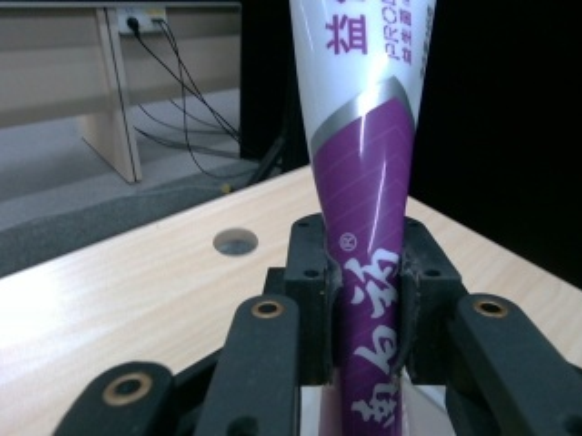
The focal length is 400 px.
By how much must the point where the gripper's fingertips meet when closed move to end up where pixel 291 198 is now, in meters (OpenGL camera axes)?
(-0.017, 0.033, -0.415)

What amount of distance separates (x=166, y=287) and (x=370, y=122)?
34.1 centimetres

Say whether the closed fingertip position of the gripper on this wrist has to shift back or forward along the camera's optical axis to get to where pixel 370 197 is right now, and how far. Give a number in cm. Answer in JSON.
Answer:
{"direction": "back", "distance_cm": 2.9}

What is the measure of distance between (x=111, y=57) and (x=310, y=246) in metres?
1.521

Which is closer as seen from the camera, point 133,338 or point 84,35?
point 133,338

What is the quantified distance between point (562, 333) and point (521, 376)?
0.402m

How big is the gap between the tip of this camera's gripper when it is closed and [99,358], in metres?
0.285

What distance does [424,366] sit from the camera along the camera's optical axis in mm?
77

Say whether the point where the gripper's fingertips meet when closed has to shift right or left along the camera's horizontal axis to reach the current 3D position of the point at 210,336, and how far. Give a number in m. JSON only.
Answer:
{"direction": "left", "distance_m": 0.087}

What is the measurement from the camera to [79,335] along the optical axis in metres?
0.335

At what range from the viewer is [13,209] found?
1460 millimetres

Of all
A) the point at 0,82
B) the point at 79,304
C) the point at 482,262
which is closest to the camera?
the point at 79,304

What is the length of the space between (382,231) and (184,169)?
1764 millimetres

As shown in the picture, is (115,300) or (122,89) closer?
(115,300)

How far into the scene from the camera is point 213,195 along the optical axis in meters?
1.619

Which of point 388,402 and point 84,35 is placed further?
point 84,35

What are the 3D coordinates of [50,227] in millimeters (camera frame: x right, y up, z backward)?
(-806, -34, -1393)

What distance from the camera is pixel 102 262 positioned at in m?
0.406

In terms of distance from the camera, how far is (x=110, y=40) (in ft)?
4.416

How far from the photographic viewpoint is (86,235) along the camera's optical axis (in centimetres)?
137.9

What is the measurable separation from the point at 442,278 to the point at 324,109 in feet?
0.142

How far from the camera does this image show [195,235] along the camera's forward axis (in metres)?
0.452

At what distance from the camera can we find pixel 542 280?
16.56 inches

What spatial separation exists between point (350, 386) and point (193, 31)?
5.405 feet

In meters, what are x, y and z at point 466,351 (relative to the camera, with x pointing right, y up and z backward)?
(0.029, -0.022, -0.062)

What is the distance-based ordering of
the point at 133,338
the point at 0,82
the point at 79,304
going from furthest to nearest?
the point at 0,82
the point at 79,304
the point at 133,338

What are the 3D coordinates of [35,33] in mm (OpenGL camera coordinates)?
(-751, 546, -1227)
